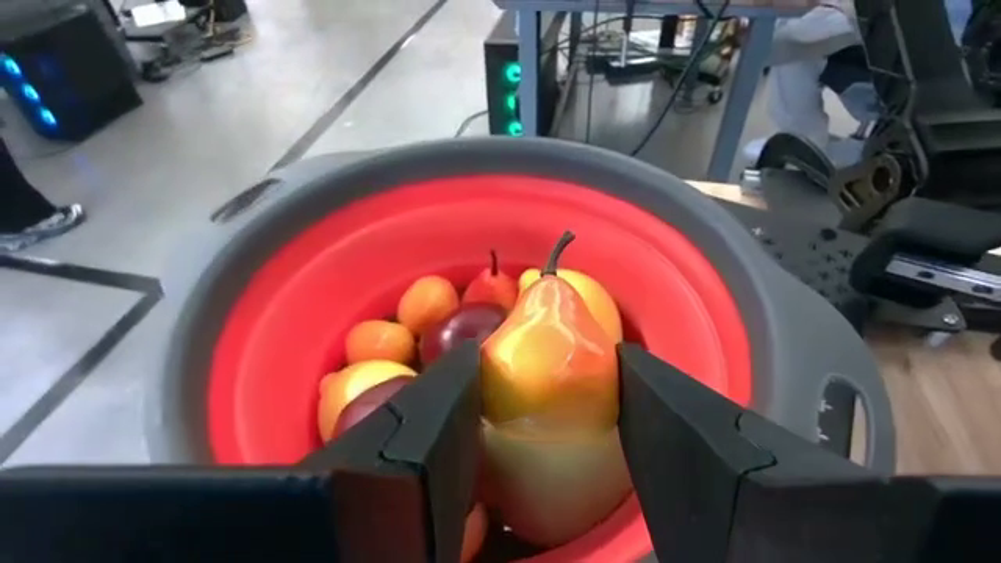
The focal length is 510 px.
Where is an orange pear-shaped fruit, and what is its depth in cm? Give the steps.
Position in the image: (548, 354)
Edge pixels: (487, 339), (605, 332)
Size in pixels = sqrt((605 - 487)**2 + (339 - 332)**2) = 118 px
True size ~ 2.4 cm
Distance = focal length * true size / size in pixels = 510 * 2.4 / 118 = 10.4 cm
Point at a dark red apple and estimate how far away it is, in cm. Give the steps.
Position in the image: (474, 321)
Edge pixels: (420, 345), (504, 309)
Size in pixels = sqrt((504 - 420)**2 + (345 - 309)**2) = 91 px
True size ~ 3.6 cm
Distance = focal length * true size / size in pixels = 510 * 3.6 / 91 = 20.2 cm
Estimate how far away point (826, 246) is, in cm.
28.6
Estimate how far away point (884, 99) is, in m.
0.368
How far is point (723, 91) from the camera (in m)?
2.365
